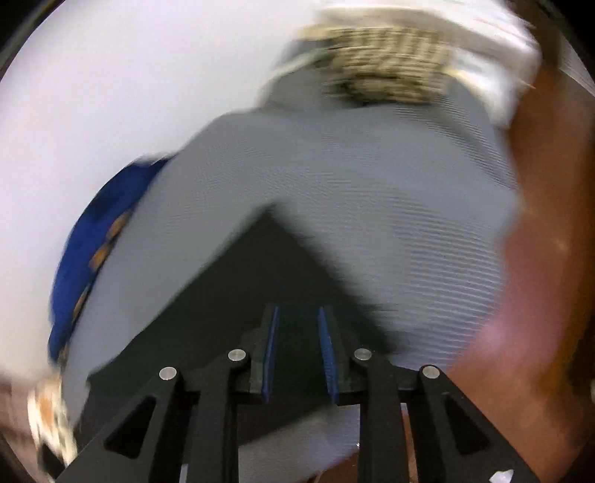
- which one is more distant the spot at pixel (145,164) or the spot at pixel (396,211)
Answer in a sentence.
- Measured from the camera, the farther of the spot at pixel (145,164) and the spot at pixel (396,211) is the spot at pixel (145,164).
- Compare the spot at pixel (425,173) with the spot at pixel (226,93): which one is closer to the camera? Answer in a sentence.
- Weighing the spot at pixel (425,173) against the spot at pixel (226,93) for camera distance, the nearer is the spot at pixel (425,173).
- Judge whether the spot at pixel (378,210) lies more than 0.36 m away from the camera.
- No
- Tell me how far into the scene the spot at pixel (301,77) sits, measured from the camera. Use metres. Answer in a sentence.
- The depth at the spot at pixel (301,77) is 0.470 m.
